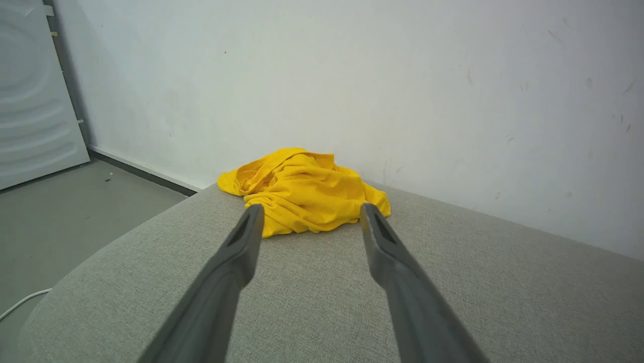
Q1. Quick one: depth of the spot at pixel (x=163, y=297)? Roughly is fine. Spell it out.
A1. Twenty-five centimetres

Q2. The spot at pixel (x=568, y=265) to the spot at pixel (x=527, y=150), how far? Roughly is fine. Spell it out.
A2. Twenty-seven centimetres

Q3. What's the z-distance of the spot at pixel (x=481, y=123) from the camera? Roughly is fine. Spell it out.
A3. Fifty-three centimetres

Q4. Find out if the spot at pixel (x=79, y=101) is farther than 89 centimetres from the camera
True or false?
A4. True

